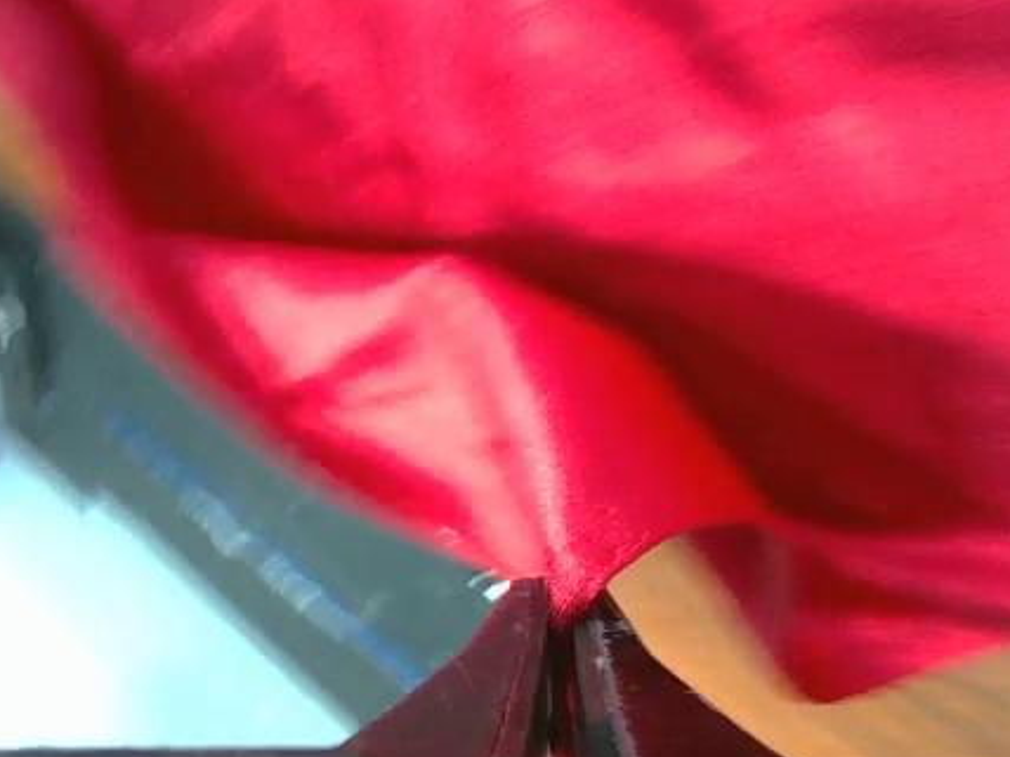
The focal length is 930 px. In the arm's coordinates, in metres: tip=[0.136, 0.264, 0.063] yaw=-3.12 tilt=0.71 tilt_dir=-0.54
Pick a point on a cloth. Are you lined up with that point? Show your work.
Cloth: pixel (855, 237)
Going straight down, the gripper lands at: (719, 461)
Gap right in the picture ≈ 0.021 m
Gap up in the picture ≈ 0.050 m
Picture right, in the arm's axes = (cos(yaw), sin(yaw)) = (cos(-3.12), sin(-3.12)) = (-1.000, -0.022)
Picture up, in the arm's axes = (-sin(yaw), cos(yaw)) = (0.022, -1.000)
Move = gap right * picture right + gap up * picture up = 0.021 * (-1.000, -0.022) + 0.050 * (0.022, -1.000) = (-0.020, -0.050) m
Target = tip + move = (0.136, 0.264) + (-0.020, -0.050) = (0.116, 0.214) m
Length of the move = sqrt((-0.020)^2 + (-0.050)^2) = 0.054 m
Lined up (within 0.02 m)? 0.054 >= 0.02, so no
